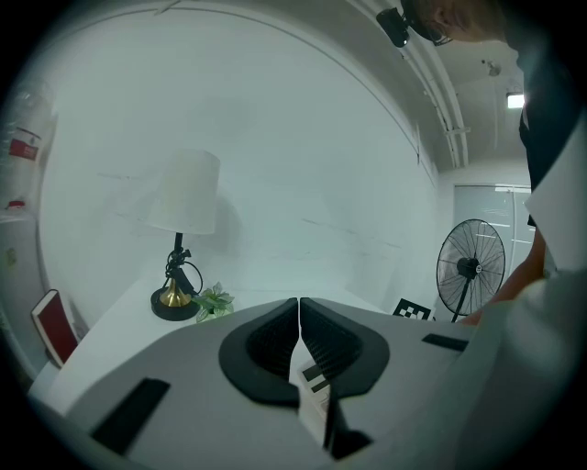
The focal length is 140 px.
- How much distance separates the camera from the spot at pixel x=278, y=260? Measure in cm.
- The depth of the spot at pixel x=278, y=260 is 52 cm.
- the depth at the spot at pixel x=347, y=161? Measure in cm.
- In this image, the depth of the spot at pixel x=347, y=161 is roughly 63 cm.
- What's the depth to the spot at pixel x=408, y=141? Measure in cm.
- The spot at pixel x=408, y=141 lies at roughly 98 cm from the camera.
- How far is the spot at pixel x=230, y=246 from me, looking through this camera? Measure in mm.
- The distance between the lens and the spot at pixel x=230, y=246 is 437 mm.
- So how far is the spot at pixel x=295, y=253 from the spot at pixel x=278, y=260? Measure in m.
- Between the spot at pixel x=295, y=253 and the spot at pixel x=278, y=260, the distance is 0.08 m.
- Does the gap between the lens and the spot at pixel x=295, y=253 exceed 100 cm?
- No.
